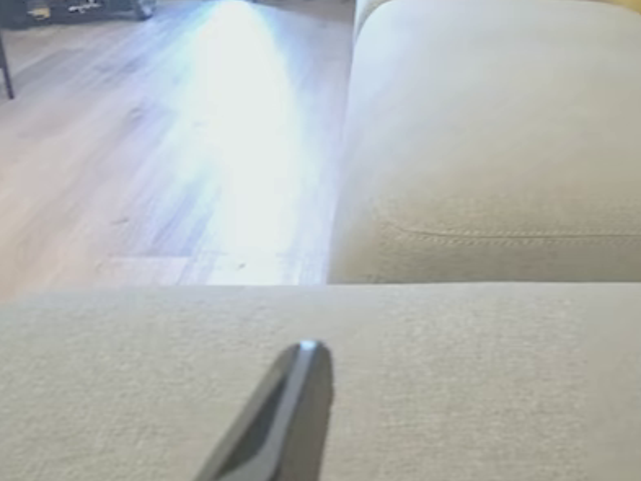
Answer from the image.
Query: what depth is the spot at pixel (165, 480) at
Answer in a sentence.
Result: The camera is separated from the spot at pixel (165, 480) by 31.7 centimeters.
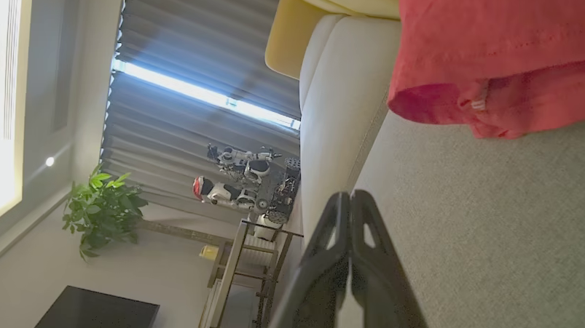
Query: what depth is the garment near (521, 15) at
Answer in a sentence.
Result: The camera is separated from the garment near (521, 15) by 13.7 centimeters.
